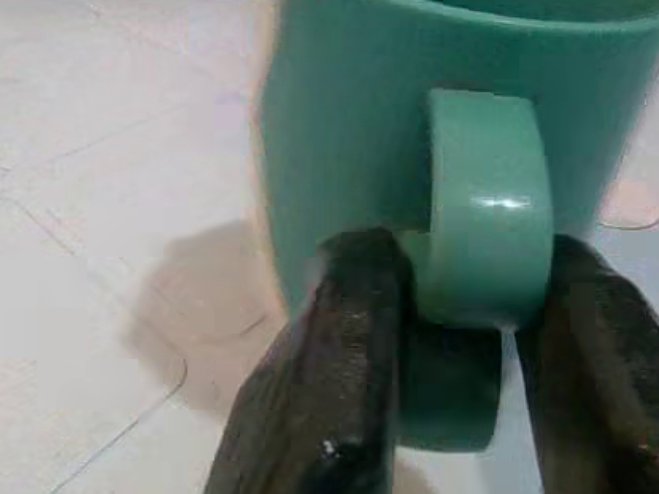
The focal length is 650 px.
How far away does the teal mug at (470, 121) sit from the point where this was shot? Roughly is fine.
Answer: Approximately 3 in
Could you work out the distance between the spot at pixel (553, 92) and the spot at pixel (5, 104)? Roughly is fine.
Answer: Approximately 10 in
Which one is closer to the lens, the spot at pixel (553, 92) or the spot at pixel (5, 104), in this image?
Answer: The spot at pixel (553, 92)
The teal mug at (470, 121) and the spot at pixel (596, 91): distance? Roughly is fine.
Answer: Approximately 1 in
